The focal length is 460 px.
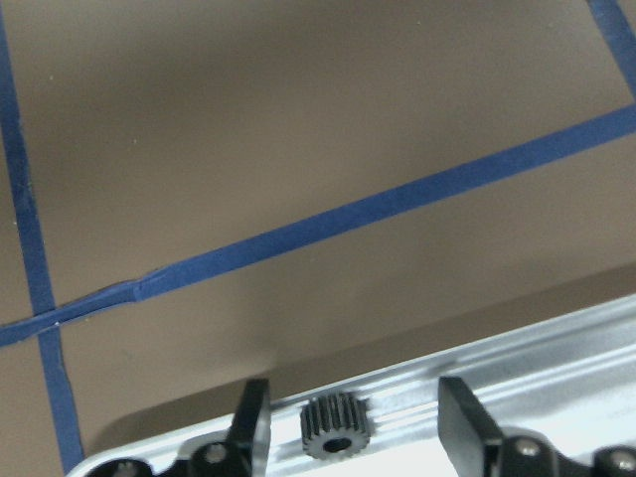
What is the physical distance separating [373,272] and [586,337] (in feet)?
0.240

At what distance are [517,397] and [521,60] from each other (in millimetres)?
121

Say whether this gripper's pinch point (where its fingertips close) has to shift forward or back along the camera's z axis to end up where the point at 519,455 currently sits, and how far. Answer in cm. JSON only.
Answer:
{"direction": "back", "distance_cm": 5.4}

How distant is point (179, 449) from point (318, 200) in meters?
0.102

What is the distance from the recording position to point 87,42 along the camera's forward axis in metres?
0.207

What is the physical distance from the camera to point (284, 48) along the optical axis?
0.190m

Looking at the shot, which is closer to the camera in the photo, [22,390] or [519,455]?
[519,455]

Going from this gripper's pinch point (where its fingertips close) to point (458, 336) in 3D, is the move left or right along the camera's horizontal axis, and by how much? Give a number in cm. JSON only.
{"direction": "right", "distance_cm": 3.6}

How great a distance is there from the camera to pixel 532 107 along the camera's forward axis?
16.9cm

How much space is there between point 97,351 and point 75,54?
13.2cm

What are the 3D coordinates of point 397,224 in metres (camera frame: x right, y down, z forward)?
(0.028, -0.005, 0.170)

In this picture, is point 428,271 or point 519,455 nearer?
point 519,455

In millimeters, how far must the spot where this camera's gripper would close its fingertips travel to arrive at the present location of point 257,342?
41

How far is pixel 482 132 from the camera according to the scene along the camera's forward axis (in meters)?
0.171

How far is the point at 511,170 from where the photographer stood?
16.7 centimetres

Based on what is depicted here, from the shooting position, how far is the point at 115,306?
18.2 cm

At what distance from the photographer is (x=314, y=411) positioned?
6.07 inches

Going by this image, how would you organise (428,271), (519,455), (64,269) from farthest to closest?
(64,269) → (428,271) → (519,455)

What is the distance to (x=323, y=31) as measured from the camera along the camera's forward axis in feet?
0.620

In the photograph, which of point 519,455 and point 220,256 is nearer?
point 519,455

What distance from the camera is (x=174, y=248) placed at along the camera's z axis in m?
0.182

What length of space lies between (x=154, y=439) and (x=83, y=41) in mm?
173

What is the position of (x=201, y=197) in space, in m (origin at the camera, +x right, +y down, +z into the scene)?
(-0.047, -0.016, 0.185)

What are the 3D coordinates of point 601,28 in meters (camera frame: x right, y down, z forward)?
(0.105, -0.078, 0.170)

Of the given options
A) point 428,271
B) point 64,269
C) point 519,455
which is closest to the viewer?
point 519,455

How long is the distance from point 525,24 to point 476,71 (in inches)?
1.02

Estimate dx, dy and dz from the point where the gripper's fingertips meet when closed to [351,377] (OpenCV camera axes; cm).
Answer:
(-0.1, -0.9, 0.3)
